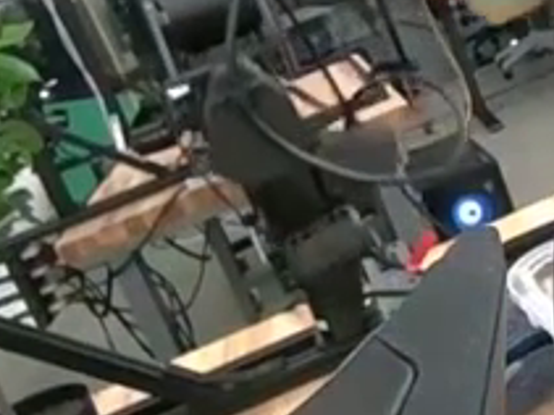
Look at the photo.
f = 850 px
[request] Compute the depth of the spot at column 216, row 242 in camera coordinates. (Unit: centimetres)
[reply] 272.3 centimetres
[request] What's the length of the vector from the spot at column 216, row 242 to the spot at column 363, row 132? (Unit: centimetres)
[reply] 209.2 centimetres
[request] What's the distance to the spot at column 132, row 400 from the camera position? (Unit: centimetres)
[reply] 90.7 centimetres
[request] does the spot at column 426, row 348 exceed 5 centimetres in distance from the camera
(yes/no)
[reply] yes
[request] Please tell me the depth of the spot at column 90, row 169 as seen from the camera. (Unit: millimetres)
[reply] 2465 millimetres
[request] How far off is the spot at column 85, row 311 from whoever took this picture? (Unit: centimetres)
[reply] 204.5 centimetres
